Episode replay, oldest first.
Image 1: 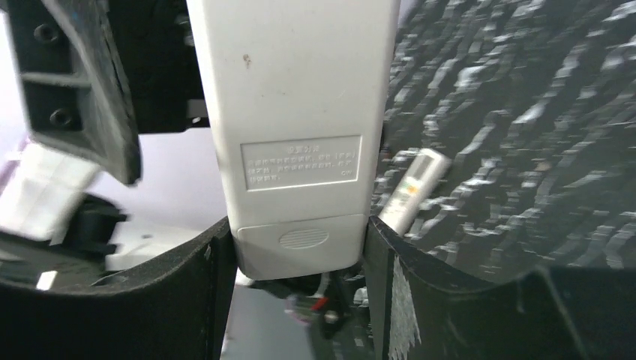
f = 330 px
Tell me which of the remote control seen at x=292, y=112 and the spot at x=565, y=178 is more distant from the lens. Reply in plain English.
That would be the spot at x=565, y=178.

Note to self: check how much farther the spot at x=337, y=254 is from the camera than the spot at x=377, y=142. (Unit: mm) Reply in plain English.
Roughly 24 millimetres farther from the camera.

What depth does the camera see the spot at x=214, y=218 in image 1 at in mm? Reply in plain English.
Looks like 837 millimetres.

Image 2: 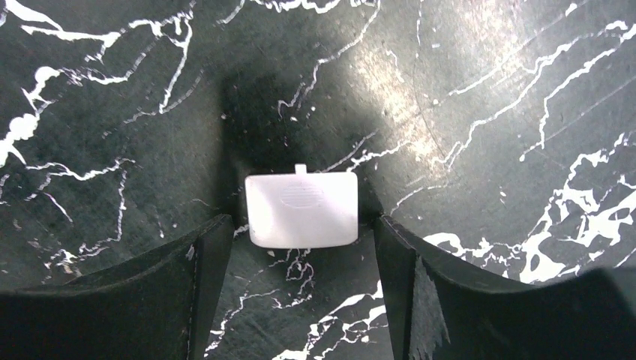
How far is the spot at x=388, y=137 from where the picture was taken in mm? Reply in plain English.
Roughly 140 millimetres.

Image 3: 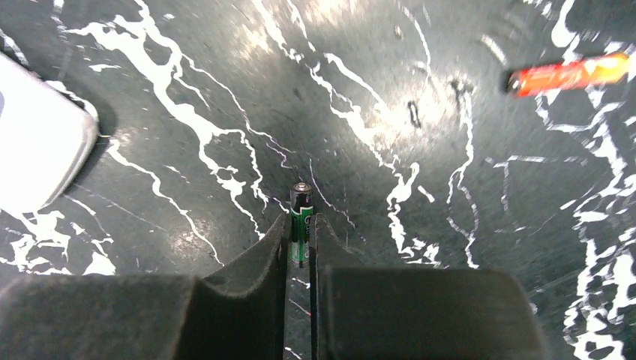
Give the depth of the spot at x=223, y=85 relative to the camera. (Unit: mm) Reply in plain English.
I'd estimate 138 millimetres.

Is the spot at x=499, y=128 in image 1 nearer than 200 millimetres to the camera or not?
no

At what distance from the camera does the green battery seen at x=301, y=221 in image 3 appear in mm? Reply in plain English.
Approximately 139 millimetres.

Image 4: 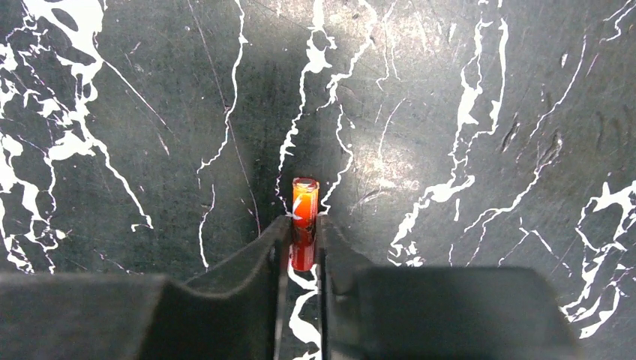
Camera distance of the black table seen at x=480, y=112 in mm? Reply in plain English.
Close to 137 millimetres.

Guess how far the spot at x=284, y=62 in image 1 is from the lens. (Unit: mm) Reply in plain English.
It's about 83 millimetres away.

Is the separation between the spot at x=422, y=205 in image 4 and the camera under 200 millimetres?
yes

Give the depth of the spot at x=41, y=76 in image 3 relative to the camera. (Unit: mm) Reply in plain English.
It's about 134 millimetres away.

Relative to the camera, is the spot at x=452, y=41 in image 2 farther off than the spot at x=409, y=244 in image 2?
yes

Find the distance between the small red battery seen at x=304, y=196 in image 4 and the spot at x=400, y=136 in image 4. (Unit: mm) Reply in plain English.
About 48 millimetres, straight-line.

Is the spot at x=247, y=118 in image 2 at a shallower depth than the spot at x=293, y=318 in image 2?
yes

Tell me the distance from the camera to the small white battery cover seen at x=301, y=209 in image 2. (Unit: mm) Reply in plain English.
The depth is 144 millimetres.

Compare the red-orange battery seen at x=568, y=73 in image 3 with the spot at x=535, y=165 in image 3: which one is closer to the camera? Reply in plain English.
I'd say the red-orange battery seen at x=568, y=73 in image 3.

